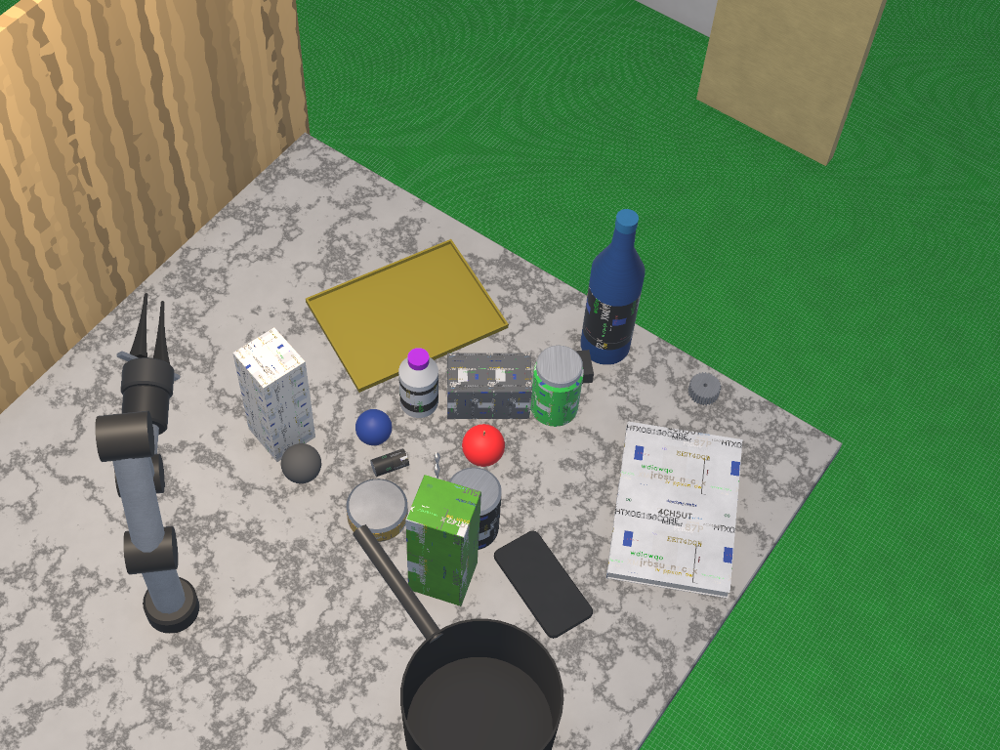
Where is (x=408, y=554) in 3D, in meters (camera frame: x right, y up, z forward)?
(-0.118, -0.232, 1.854)

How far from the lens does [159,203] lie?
84.24 inches

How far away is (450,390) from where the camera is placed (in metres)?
2.036

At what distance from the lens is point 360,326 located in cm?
217.9

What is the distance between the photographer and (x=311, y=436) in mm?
2060

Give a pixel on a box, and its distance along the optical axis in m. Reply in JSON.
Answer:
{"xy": [274, 393], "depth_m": 1.911}

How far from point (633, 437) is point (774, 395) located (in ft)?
3.712

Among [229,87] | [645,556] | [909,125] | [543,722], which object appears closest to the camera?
[543,722]

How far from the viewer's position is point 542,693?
73.57 inches

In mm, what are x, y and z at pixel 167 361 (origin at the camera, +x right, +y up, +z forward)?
(-468, 19, 2019)

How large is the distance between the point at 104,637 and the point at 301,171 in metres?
0.841

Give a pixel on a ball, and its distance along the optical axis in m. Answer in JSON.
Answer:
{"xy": [301, 463], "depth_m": 1.987}

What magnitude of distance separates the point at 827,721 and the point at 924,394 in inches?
31.73

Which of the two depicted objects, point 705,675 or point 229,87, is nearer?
point 229,87

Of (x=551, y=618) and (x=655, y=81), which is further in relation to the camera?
(x=655, y=81)

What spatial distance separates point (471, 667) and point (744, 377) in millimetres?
1441

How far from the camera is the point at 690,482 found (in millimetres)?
2034

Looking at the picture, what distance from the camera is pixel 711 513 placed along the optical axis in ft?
6.589

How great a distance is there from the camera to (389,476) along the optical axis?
204.2cm
